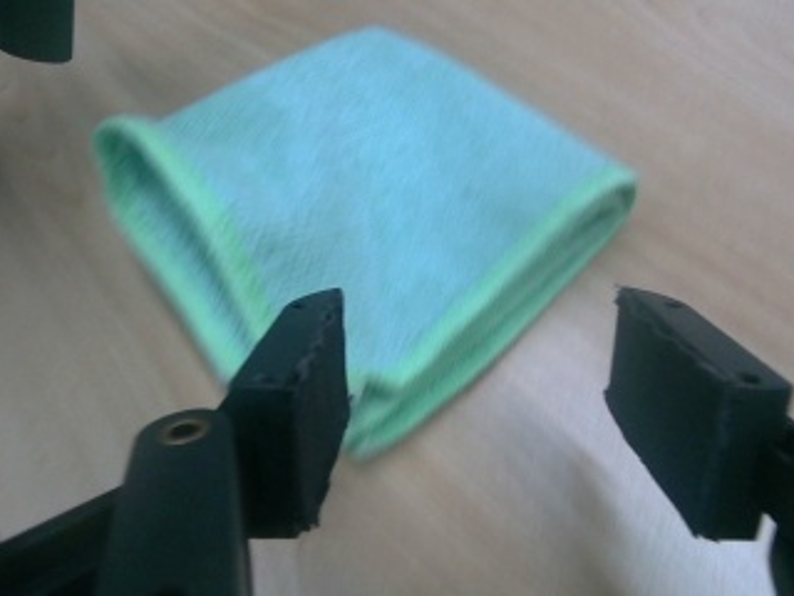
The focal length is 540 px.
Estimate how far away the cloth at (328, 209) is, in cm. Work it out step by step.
Actual span: about 12.5 cm
Edge pixels: (196, 343), (468, 70)
Apparent span = sqrt((468 - 196)^2 + (343 - 70)^2) = 385 px
Distance from the camera = focal length * actual span / apparent span = 540 * 12.5 / 385 = 17.5 cm
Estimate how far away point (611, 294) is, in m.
0.16
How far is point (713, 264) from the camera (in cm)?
15.9
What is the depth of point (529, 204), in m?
0.16
